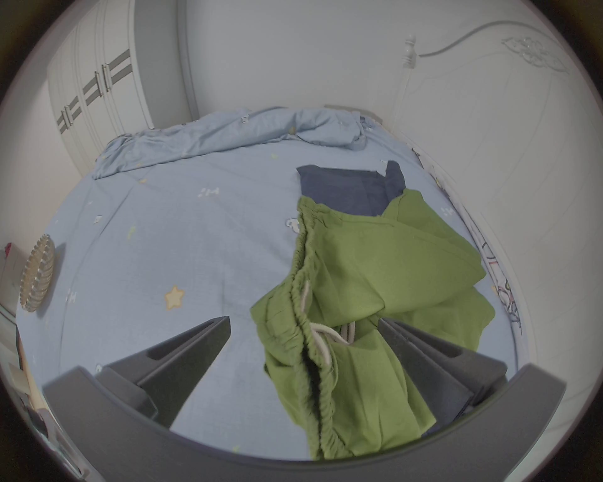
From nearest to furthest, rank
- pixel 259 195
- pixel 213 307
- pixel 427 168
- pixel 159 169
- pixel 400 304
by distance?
pixel 400 304, pixel 213 307, pixel 259 195, pixel 159 169, pixel 427 168

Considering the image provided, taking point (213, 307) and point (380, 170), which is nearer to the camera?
point (213, 307)

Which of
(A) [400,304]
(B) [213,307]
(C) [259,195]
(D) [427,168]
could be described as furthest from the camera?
(D) [427,168]

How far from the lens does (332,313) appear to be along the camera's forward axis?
0.518 ft

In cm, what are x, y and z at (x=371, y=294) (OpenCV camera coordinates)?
(7.6, 5.8, 16.2)

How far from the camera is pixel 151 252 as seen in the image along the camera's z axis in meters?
0.228

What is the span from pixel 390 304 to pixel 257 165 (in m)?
0.424

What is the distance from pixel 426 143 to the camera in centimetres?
51.3

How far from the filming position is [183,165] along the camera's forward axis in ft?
1.350

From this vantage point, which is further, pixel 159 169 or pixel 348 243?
pixel 159 169

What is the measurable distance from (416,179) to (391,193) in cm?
20.9

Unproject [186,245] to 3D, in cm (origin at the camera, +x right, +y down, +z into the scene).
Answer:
(-19.7, 0.7, 24.3)

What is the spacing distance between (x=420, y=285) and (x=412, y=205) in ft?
0.621

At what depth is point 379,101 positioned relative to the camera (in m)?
0.962

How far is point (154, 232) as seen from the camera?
254 mm

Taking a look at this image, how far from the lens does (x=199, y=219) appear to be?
0.281m

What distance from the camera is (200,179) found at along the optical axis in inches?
14.23

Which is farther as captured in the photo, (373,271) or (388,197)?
(388,197)

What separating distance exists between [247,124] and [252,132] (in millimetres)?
48

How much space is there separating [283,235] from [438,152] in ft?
2.211

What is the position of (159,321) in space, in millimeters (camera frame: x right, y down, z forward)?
(-196, 111, 166)

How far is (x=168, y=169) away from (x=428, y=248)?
0.677 metres

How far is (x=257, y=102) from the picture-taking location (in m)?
1.061
